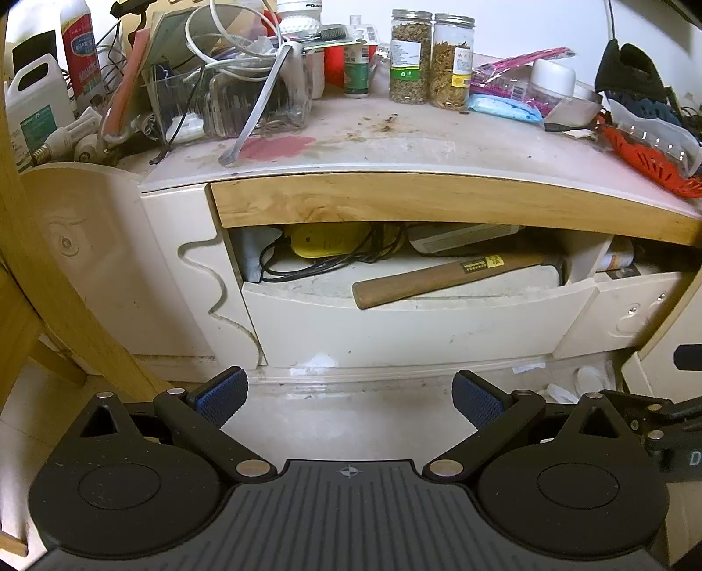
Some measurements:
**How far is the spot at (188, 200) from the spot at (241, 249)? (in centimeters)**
12.5 centimeters.

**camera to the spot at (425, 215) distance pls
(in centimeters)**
28.7 centimeters.

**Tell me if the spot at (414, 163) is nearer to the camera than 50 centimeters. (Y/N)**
Y.

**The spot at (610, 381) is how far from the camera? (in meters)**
0.481 meters.

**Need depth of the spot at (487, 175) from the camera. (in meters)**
0.254 meters.

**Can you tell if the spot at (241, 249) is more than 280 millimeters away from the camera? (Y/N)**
Y.

